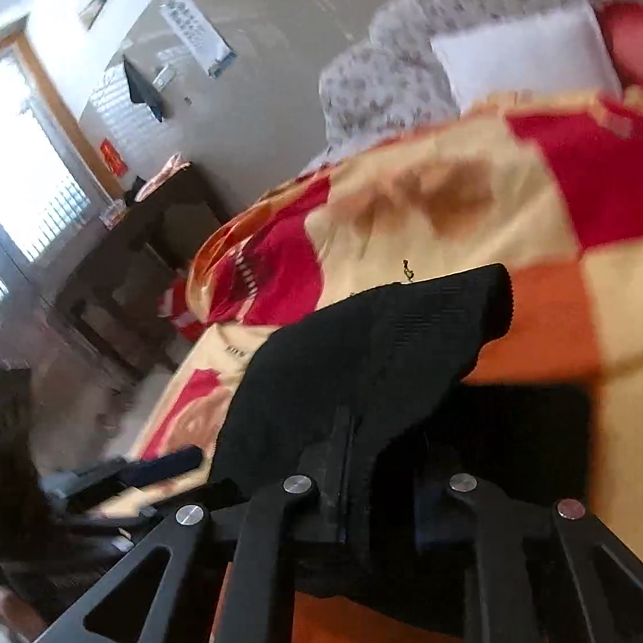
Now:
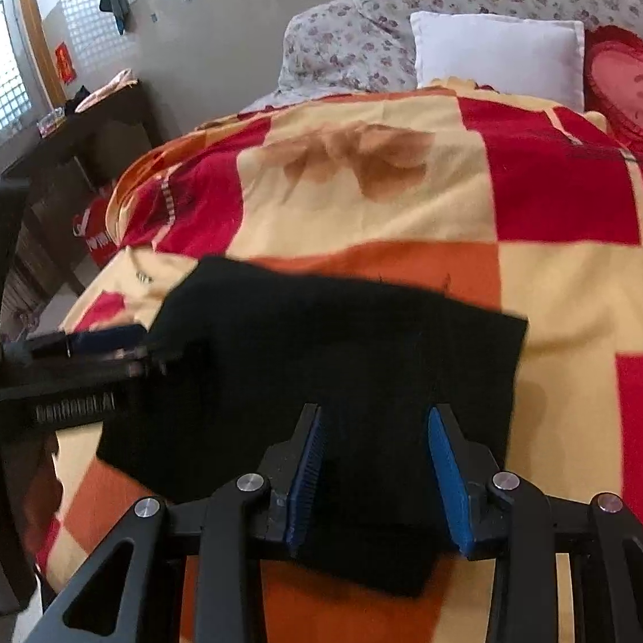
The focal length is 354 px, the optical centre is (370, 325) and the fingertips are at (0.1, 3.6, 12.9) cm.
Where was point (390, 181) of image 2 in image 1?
[461, 215]
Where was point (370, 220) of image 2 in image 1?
[450, 259]
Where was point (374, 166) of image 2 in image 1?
[440, 204]
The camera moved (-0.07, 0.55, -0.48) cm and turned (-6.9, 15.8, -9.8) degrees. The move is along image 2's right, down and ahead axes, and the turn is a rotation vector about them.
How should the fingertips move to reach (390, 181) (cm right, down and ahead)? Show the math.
Same point in image 1: (461, 215)
Lens distortion: small
Without the rotation = (461, 215) rotated by (6.9, -15.8, 9.8) degrees = (384, 181)
Shift in x = 384 − 390 = -6 px, too small to triangulate
Estimated depth ≈ 28.9 cm
Right of the camera ≈ 1.8 cm
Down from the camera ≈ -12.5 cm
From the fingertips = (right, down, depth) − fingertips = (1.8, -12.5, 28.9) − (0.1, 3.6, 12.9) = (1.7, -16.1, 16.0) cm
Between the fingers? no
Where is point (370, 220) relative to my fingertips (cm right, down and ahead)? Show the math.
Same point in image 1: (450, 259)
Lens distortion: small
Without the rotation = (450, 259) rotated by (6.9, -15.8, 9.8) degrees = (366, 223)
Shift in x = 366 − 370 = -4 px, too small to triangulate
Estimated depth ≈ 29.5 cm
Right of the camera ≈ 0.0 cm
Down from the camera ≈ -9.0 cm
From the fingertips = (right, down, depth) − fingertips = (0.0, -9.0, 29.5) − (0.1, 3.6, 12.9) = (-0.1, -12.6, 16.6) cm
Between the fingers? no
